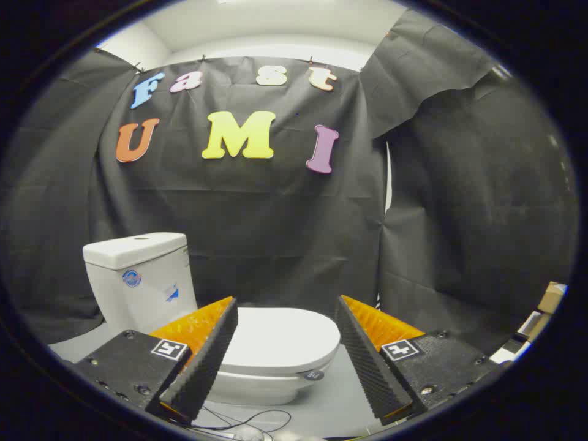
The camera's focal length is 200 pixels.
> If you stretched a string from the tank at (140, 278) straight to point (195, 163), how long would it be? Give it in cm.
89.0
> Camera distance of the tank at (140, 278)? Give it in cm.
33.9
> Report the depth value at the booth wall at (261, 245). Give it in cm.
113.3
